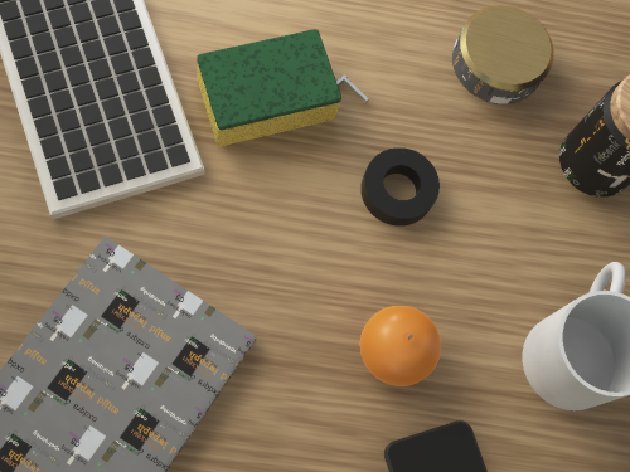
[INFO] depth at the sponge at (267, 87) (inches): 29
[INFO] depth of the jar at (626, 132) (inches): 27
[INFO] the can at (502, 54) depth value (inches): 31
